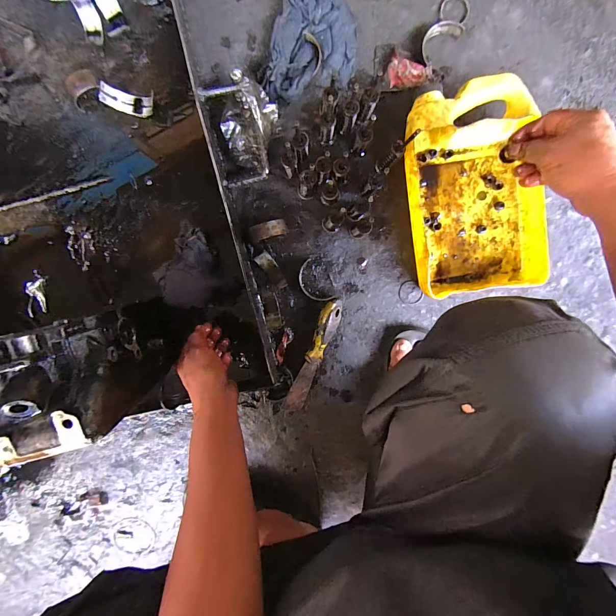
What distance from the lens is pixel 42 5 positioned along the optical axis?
0.457 meters

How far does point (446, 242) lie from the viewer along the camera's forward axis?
1.701 ft

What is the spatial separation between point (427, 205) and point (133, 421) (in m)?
0.607

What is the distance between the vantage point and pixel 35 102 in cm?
47.7

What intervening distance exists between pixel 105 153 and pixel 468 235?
0.571 m

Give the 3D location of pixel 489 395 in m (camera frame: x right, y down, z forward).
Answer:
(0.100, 0.048, 0.179)

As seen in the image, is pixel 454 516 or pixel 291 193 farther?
pixel 291 193

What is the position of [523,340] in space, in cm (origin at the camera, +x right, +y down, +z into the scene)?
(12.1, 1.8, 18.3)

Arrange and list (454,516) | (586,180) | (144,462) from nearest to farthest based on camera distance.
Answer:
1. (454,516)
2. (586,180)
3. (144,462)

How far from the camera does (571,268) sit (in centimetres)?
52.9

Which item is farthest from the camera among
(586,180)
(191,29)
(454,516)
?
(191,29)

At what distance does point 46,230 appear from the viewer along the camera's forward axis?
1.661 ft

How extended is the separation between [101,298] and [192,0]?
17.93 inches

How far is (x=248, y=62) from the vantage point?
487 millimetres

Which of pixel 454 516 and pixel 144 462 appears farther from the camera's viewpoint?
pixel 144 462

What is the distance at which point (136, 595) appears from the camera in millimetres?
288

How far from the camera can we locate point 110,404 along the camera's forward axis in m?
0.346

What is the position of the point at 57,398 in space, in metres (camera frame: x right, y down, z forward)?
(-0.253, 0.091, 0.329)

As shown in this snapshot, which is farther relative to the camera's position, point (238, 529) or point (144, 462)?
point (144, 462)

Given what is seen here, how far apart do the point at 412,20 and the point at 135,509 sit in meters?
0.912

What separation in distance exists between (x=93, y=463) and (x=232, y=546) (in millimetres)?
413

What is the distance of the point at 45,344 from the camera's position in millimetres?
325

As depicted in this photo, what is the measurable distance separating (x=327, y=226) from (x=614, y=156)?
334 millimetres
